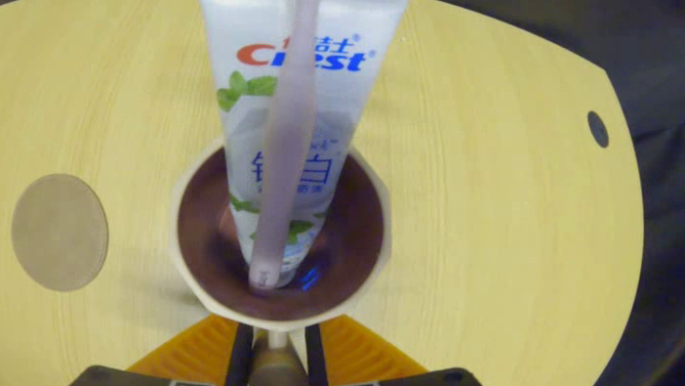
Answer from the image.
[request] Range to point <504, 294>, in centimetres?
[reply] 27.2 cm, roughly.
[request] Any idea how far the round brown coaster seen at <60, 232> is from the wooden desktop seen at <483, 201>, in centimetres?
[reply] Roughly 37.1 cm.
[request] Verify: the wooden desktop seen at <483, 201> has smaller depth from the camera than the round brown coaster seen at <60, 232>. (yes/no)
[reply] No
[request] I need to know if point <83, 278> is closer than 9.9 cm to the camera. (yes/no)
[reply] No
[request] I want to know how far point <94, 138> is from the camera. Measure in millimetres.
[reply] I'd say 208 mm.
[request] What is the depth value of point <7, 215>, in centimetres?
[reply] Approximately 17.1 cm.
